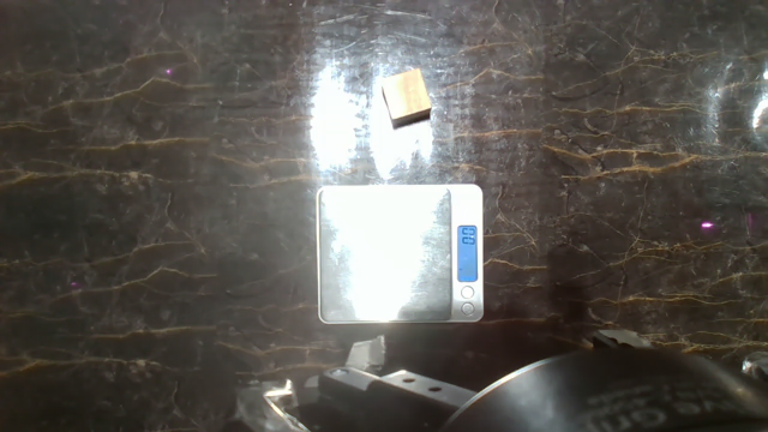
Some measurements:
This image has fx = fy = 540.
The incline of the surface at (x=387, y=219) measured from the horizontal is 2 degrees.
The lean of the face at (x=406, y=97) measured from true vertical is 84 degrees.
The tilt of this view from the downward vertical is 2 degrees.
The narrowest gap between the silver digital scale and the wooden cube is 4.6 centimeters.
